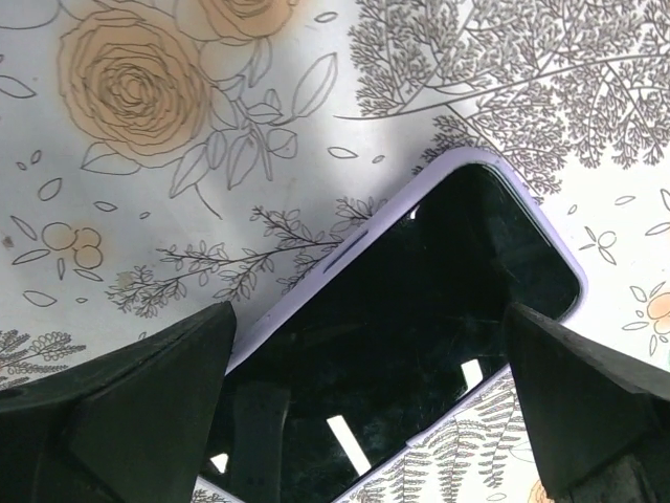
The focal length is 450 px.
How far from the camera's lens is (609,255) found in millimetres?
156

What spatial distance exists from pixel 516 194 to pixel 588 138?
0.104 ft

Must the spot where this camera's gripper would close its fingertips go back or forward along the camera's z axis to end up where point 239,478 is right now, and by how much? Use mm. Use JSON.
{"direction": "forward", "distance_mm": 20}

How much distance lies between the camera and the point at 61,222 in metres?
0.141

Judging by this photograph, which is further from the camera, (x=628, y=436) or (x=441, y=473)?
(x=441, y=473)

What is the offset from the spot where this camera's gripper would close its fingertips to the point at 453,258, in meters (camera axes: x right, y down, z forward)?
(0.027, -0.018, -0.005)

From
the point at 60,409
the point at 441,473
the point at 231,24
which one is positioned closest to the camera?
the point at 60,409

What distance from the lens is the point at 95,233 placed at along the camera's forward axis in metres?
0.143

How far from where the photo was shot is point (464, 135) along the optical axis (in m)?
0.138

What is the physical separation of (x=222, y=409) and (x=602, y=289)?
14.5 centimetres

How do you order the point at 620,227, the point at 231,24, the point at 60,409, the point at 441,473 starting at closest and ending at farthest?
the point at 60,409 → the point at 231,24 → the point at 620,227 → the point at 441,473

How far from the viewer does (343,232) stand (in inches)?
5.79

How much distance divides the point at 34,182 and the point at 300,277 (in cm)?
8.1

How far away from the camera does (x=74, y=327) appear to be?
0.154 metres

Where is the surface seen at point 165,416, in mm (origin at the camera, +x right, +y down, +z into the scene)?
(-37, 36, 102)

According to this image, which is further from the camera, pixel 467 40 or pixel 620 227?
pixel 620 227

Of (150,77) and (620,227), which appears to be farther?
(620,227)

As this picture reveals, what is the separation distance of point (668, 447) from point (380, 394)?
0.355ft

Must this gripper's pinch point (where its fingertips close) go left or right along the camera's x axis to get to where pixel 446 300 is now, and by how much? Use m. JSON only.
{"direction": "right", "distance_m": 0.026}

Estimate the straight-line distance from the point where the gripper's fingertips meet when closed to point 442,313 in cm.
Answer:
2.5

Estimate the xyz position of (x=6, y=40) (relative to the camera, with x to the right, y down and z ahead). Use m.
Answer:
(-0.084, -0.054, 0.124)

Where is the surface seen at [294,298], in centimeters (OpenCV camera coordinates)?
(-1.3, 1.5, 15.1)

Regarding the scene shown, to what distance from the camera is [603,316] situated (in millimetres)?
165

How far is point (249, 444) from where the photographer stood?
6.46 inches

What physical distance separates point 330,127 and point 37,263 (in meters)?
0.099

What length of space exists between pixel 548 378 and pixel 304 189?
0.087 metres

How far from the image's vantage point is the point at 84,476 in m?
0.075
